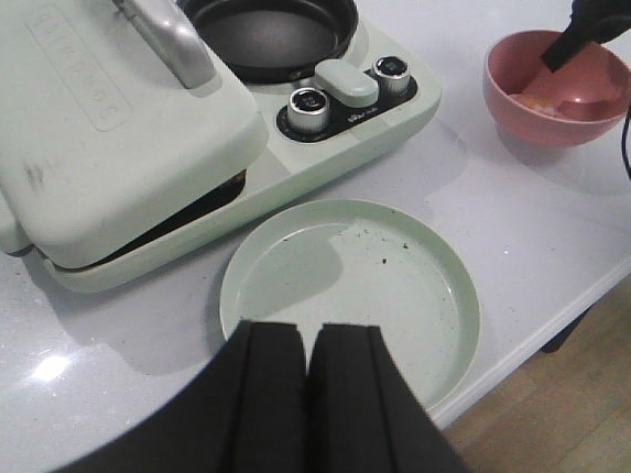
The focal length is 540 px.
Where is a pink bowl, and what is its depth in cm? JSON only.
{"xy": [597, 79], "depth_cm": 51.8}
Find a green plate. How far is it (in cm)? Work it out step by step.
Position in the image: (329, 261)
Edges: (239, 247), (478, 332)
Apparent size = √((478 − 239)² + (332 − 247)²) = 254 px
Physical size ≈ 18.2 cm
Distance = focal length × physical size / apparent size = 540 × 18.2 / 254 = 38.7 cm
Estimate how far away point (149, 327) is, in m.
0.386
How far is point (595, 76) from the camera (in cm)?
52.0
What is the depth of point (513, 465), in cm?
107.4
